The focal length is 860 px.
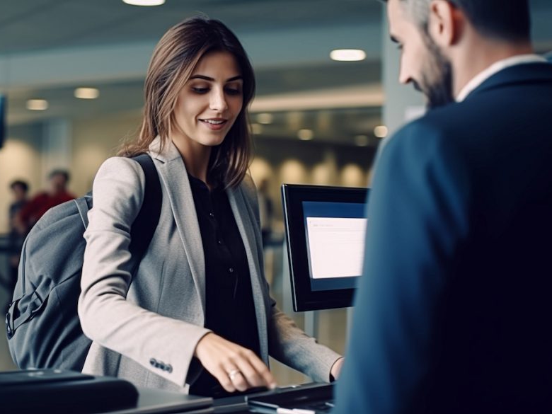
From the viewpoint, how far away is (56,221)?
1713mm

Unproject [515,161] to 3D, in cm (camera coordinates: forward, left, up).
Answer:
(78, -22, 4)

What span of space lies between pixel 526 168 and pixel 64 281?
1.10 meters

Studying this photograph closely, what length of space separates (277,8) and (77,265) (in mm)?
5902

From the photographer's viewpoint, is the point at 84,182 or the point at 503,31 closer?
the point at 503,31

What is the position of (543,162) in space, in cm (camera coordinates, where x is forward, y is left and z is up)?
(80, -25, 4)

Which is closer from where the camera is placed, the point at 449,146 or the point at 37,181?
the point at 449,146

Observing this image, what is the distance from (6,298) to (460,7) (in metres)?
10.5

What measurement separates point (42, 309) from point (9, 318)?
0.12 meters

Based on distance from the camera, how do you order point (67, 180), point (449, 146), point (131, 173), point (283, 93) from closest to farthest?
1. point (449, 146)
2. point (131, 173)
3. point (67, 180)
4. point (283, 93)

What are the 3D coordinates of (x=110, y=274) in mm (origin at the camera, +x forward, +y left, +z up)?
(1404, 272, -112)

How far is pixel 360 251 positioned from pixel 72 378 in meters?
0.83

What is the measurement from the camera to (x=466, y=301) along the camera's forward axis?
2.54 feet

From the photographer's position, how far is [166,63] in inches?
66.5

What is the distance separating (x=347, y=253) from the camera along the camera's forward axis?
1.76 m

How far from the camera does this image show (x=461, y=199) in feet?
2.45

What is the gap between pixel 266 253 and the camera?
10699 mm

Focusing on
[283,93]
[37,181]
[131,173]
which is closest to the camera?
[131,173]

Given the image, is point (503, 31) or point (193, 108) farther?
point (193, 108)

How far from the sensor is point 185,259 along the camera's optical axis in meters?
1.59

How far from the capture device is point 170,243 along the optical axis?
1.59 meters

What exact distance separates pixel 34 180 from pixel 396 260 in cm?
1437

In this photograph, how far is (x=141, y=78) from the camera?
31.2ft
